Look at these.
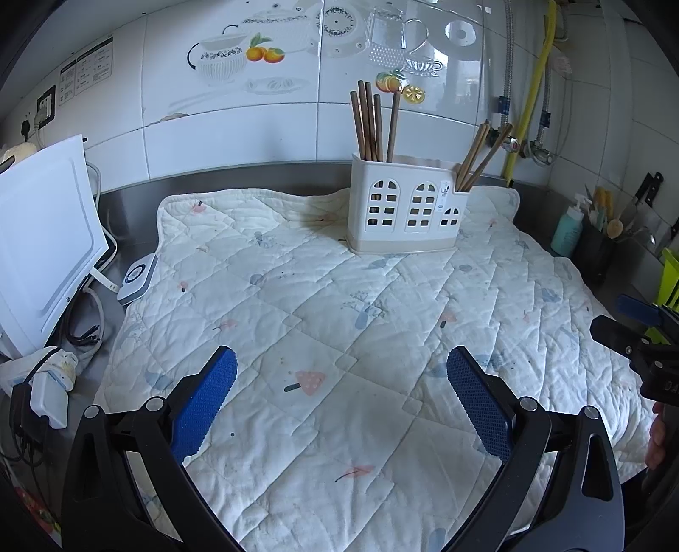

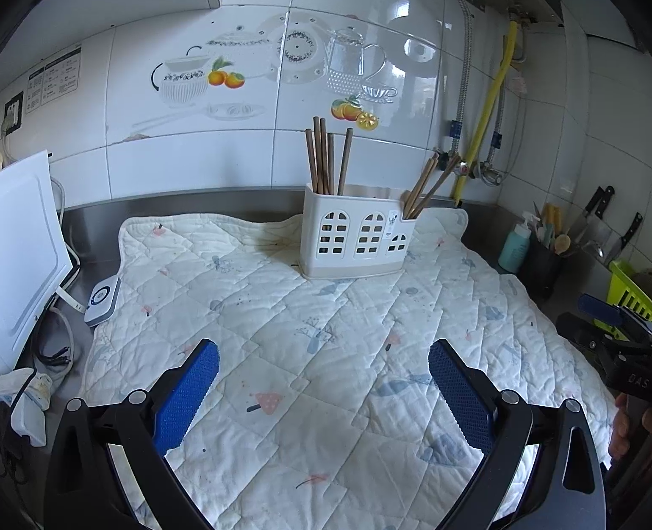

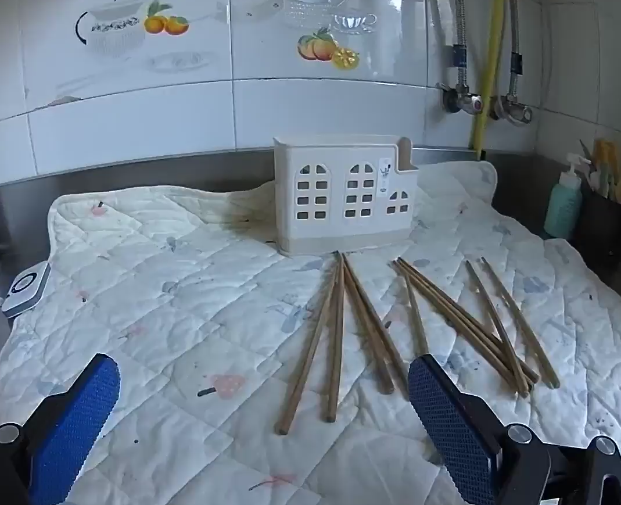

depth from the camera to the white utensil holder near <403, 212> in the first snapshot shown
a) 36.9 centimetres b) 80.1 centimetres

a)

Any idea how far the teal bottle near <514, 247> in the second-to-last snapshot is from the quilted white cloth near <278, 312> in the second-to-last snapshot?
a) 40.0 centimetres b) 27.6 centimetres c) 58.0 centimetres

c)

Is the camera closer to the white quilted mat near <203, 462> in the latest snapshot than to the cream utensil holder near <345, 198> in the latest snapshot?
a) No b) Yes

b)

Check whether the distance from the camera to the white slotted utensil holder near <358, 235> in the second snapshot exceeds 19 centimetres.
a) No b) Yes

b)

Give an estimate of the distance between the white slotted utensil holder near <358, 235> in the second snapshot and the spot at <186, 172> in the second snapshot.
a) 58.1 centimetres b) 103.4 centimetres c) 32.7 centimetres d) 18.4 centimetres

c)

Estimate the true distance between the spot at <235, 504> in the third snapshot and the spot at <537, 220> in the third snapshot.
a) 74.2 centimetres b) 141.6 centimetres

a)

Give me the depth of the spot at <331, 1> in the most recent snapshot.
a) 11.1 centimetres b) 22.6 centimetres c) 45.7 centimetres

c)

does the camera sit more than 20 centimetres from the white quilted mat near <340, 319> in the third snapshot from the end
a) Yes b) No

a)

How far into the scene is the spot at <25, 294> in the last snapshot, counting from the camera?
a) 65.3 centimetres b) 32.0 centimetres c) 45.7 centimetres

b)

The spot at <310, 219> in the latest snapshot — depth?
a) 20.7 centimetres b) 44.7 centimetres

b)

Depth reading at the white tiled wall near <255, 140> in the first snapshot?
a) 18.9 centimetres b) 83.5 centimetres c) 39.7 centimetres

c)

